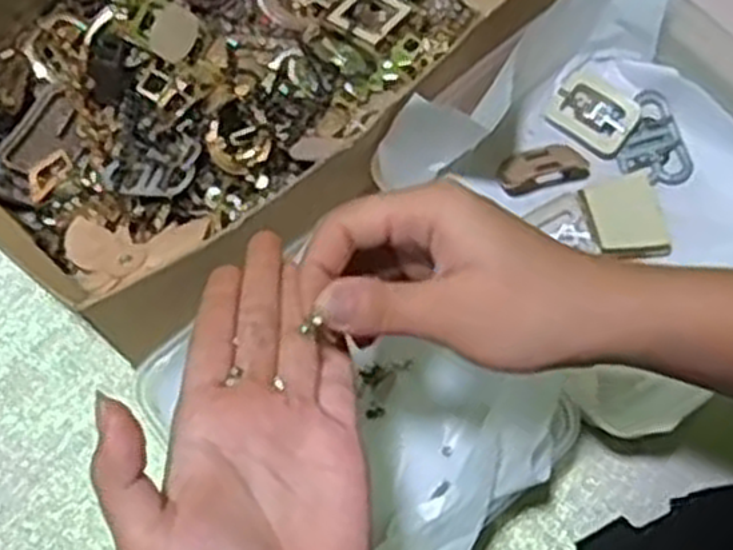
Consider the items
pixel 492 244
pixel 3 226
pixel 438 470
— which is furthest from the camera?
pixel 438 470

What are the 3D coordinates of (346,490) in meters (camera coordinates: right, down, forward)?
(-0.007, 0.075, 0.358)

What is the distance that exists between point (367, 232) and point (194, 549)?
12.1cm

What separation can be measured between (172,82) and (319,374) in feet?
0.811

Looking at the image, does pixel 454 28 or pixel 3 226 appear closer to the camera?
pixel 3 226

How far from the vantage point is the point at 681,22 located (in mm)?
609

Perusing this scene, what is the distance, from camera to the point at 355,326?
1.141 ft

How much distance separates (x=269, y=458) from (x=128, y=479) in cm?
5.6

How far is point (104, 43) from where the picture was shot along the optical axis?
56.6 centimetres

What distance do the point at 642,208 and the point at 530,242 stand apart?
0.235m

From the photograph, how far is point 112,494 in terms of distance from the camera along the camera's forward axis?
12.40 inches

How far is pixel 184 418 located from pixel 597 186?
12.32 inches

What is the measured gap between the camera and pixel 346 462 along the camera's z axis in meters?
0.363

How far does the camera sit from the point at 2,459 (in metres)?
0.546

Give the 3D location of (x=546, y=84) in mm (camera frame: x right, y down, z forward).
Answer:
(106, -112, 603)

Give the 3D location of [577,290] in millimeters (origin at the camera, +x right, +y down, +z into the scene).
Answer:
(72, 5, 349)

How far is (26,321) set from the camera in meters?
0.571

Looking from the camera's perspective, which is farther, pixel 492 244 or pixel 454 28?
pixel 454 28

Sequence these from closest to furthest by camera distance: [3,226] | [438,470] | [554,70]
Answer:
[3,226] → [438,470] → [554,70]

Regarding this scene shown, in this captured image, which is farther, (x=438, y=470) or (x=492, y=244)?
(x=438, y=470)

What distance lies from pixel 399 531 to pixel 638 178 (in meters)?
0.237

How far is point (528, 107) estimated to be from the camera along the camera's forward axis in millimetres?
606

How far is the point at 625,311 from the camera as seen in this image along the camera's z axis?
34.7cm
